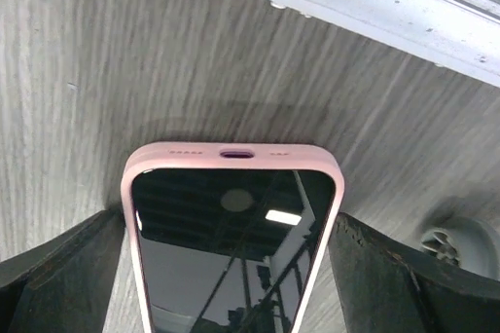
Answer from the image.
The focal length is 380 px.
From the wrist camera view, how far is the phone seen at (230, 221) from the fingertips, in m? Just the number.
0.015

